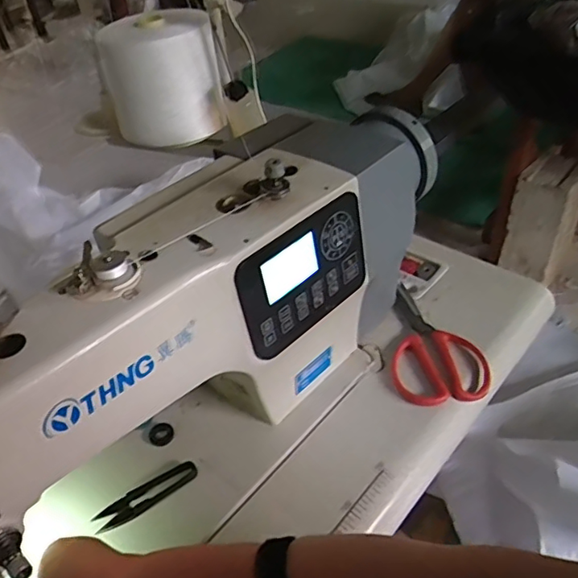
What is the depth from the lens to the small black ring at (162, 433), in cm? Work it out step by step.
Edges: (148, 434), (174, 434)
Actual size across the view ≈ 2.7 cm
Size in the image = 174 − 148 = 26 px
Focal length ≈ 550 px
Depth = focal length × actual size ÷ size in the image = 550 × 2.7 ÷ 26 = 57.1 cm
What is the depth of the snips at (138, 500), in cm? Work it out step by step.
Edges: (97, 531), (195, 466)
Actual size across the view ≈ 11.0 cm
Size in the image = √((195 − 97)² + (531 − 466)²) = 118 px
Depth = focal length × actual size ÷ size in the image = 550 × 11.0 ÷ 118 = 51.3 cm
